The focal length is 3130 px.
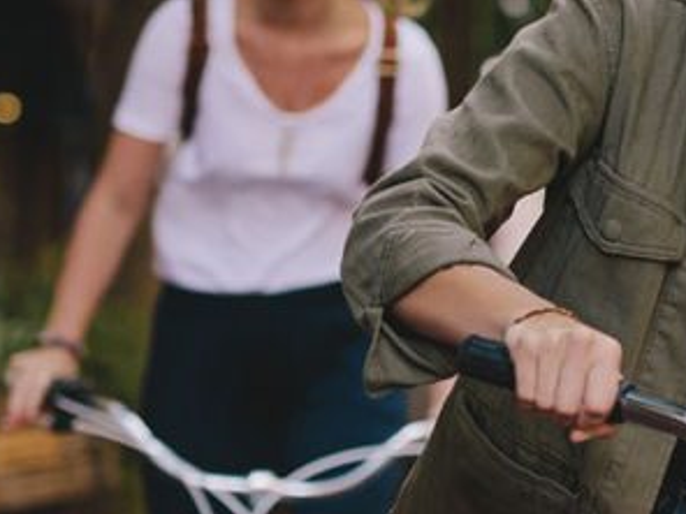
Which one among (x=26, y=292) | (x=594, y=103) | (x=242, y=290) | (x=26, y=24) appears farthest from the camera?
(x=26, y=24)

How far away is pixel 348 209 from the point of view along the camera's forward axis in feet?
17.5

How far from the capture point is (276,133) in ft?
17.4

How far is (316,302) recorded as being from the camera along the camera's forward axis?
5310 millimetres

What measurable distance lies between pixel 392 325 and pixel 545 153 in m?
0.30

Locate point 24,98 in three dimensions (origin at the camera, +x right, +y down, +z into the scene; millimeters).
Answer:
(-2580, -1298, 26013)

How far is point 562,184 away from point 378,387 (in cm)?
40

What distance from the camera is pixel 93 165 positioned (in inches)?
406

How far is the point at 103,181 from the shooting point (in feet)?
17.6

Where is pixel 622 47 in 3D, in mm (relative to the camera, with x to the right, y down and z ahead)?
(281, -212, 3161)

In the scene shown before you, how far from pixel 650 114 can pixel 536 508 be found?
41 centimetres

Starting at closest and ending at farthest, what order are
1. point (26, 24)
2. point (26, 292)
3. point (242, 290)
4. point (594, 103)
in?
point (594, 103) → point (242, 290) → point (26, 292) → point (26, 24)

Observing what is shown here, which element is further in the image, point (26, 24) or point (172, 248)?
point (26, 24)

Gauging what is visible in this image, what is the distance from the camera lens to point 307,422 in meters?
5.36

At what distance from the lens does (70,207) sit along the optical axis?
1735 centimetres

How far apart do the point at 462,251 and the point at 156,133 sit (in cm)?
259

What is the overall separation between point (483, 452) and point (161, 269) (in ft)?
7.51

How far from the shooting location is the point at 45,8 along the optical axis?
83.9ft

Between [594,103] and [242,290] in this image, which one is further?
[242,290]

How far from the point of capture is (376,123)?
5.31 meters

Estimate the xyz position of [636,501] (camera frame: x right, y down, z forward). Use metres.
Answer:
(0.29, 0.24, 3.07)

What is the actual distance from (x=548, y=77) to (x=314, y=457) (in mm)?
2331
